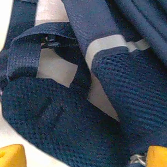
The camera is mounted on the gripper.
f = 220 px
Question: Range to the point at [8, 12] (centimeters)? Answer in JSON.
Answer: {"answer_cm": 21.7}

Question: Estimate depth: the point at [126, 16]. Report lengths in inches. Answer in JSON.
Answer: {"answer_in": 7.1}

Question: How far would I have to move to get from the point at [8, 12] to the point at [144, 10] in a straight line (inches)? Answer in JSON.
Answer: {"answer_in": 5.3}

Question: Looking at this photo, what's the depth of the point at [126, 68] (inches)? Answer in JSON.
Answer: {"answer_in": 5.7}

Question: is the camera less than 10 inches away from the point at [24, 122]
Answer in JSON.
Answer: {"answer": true}

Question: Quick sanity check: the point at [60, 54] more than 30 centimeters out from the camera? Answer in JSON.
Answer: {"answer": false}

